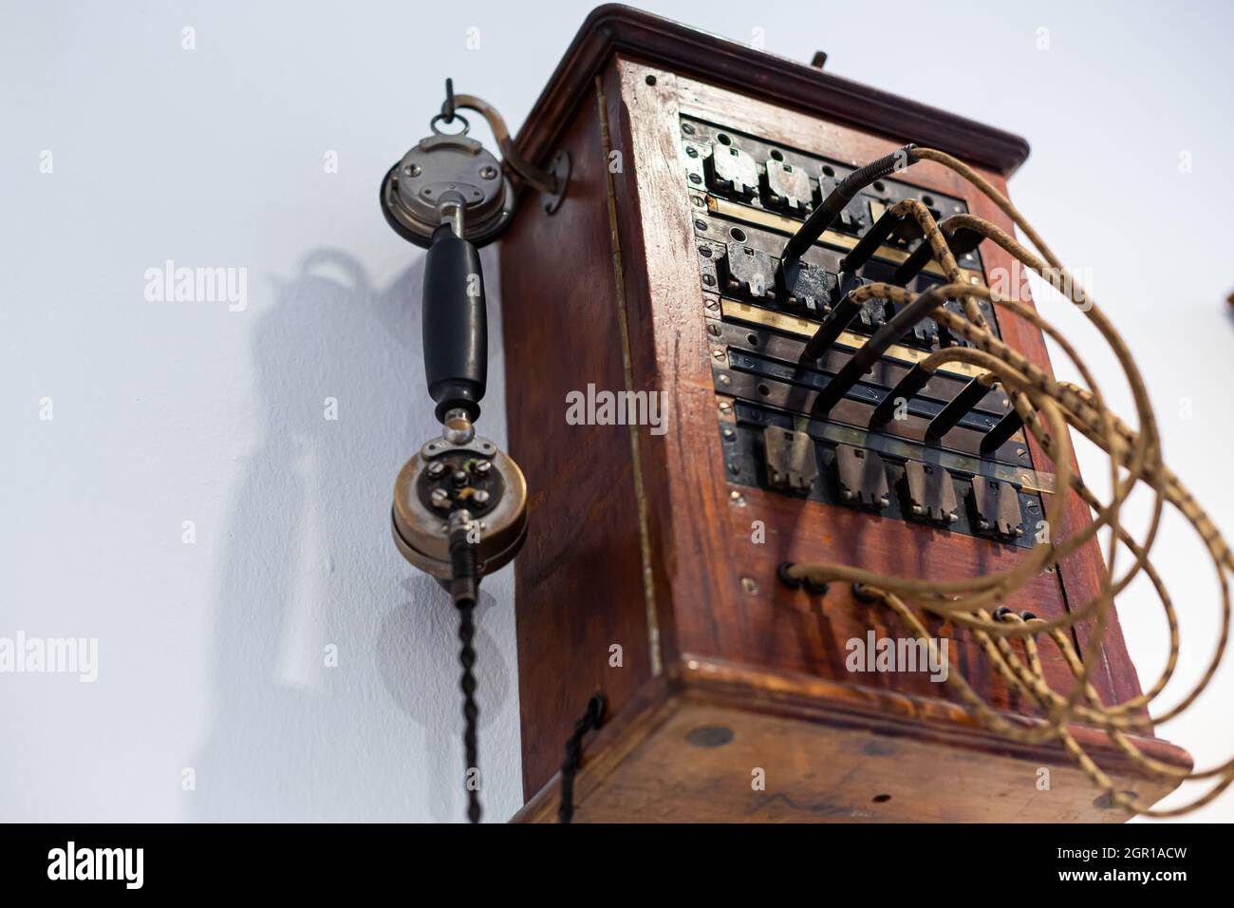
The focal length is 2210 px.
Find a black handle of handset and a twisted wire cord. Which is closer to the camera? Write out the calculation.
Black handle of handset: pixel (455, 324), depth ≈ 114.2 cm
Twisted wire cord: pixel (470, 708), depth ≈ 102.3 cm
Compare the depths: 102.3 < 114.2
Closer: twisted wire cord
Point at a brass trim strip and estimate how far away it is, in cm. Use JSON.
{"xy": [630, 387], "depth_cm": 109.2}
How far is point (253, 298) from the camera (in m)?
1.246
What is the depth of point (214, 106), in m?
1.320
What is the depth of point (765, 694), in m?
0.982
